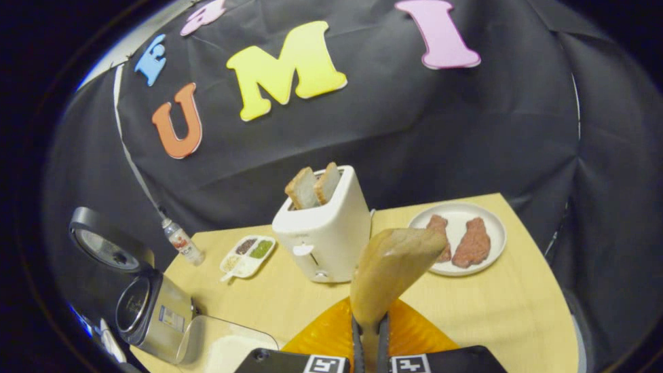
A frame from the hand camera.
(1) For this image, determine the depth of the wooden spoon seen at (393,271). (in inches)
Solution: about 3.0 inches
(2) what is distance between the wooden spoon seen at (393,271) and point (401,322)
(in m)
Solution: about 0.048 metres
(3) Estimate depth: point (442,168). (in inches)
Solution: about 23.5 inches
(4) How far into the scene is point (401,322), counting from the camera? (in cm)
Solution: about 9.0 centimetres
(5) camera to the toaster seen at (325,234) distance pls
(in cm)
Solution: about 33.0 centimetres
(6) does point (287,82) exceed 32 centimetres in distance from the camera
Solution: yes
